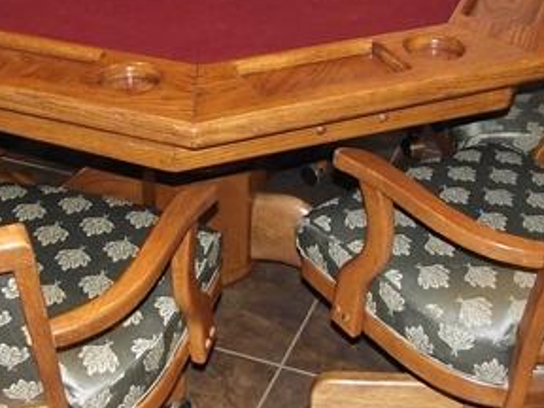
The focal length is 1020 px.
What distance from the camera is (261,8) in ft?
6.28

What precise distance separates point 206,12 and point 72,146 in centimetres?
40

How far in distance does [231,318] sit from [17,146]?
0.98 m

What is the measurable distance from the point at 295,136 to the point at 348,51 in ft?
0.66

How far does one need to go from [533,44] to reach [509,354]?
53cm

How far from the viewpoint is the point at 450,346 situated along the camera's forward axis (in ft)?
5.55

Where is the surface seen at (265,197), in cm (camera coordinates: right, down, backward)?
(-2, -2, -250)

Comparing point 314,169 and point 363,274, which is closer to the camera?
point 363,274

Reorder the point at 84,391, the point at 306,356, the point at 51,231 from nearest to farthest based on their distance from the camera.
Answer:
the point at 84,391 → the point at 51,231 → the point at 306,356

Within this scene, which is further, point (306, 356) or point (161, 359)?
point (306, 356)

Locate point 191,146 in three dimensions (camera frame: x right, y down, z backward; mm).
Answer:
(-123, -88, -1547)

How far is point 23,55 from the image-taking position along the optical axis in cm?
172

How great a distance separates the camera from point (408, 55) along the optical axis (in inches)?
68.6

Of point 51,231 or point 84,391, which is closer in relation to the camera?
point 84,391

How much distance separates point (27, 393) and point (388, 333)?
2.11ft

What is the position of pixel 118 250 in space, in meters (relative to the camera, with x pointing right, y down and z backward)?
(-0.27, 0.08, -1.78)

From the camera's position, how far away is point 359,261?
69.3 inches

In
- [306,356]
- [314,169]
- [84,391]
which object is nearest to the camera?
[84,391]

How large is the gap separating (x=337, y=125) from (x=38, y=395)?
0.64 m

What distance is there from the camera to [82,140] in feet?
5.42

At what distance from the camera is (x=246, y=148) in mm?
1638

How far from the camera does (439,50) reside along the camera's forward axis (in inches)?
69.5

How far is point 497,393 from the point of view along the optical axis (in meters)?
1.70
